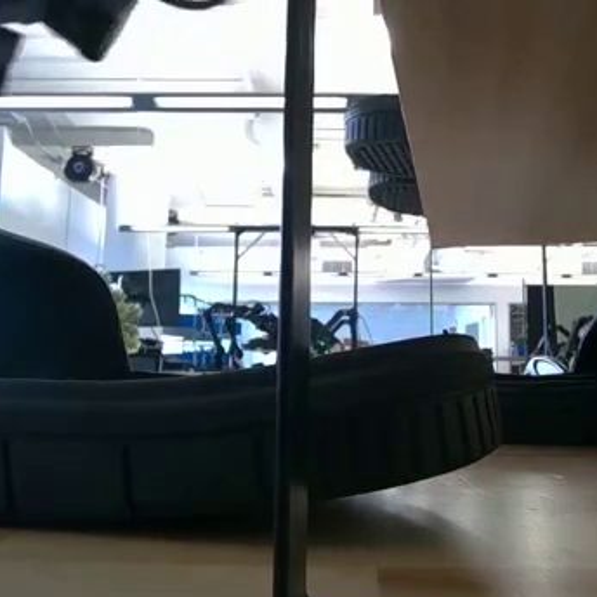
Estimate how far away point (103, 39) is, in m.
0.351
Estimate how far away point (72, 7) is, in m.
0.337
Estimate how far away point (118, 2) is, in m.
0.332
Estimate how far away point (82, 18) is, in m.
0.342
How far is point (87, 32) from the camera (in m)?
0.349
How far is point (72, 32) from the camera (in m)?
0.352
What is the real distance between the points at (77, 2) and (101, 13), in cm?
1.5
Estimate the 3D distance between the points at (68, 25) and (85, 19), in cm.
1.5
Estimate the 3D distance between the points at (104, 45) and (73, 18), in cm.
2.2
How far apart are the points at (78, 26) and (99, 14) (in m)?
0.020
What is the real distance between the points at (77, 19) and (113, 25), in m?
0.026
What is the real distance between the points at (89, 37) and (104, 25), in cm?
1.7
